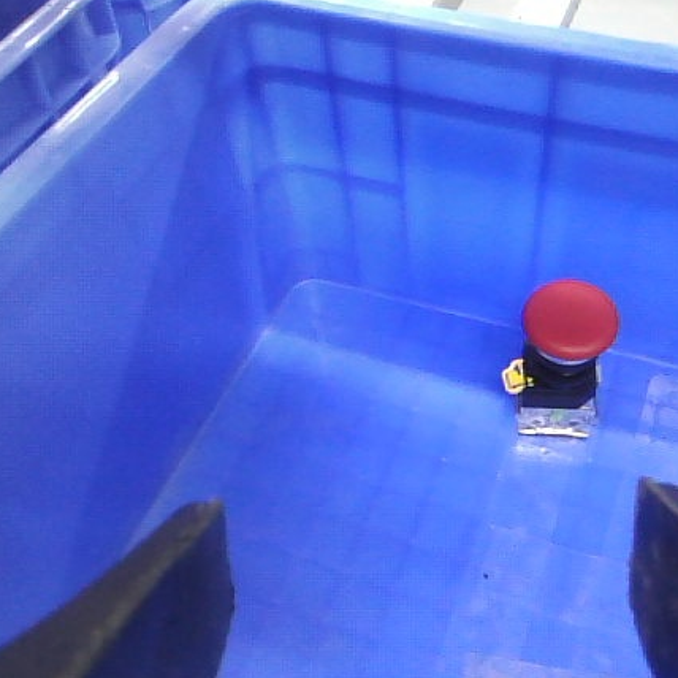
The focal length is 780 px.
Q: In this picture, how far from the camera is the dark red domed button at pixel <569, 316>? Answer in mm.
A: about 311 millimetres
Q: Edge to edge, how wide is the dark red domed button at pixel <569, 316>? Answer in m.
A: about 0.037 metres
